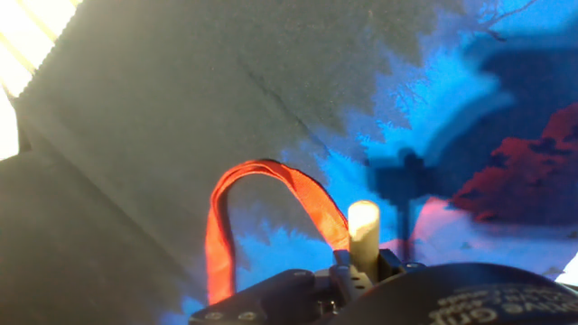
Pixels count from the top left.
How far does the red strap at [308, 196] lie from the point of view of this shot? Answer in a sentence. It's about 367 millimeters away.
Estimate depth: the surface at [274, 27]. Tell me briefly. 339 millimeters.
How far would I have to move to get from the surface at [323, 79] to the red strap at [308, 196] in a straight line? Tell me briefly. 103 millimeters or so.
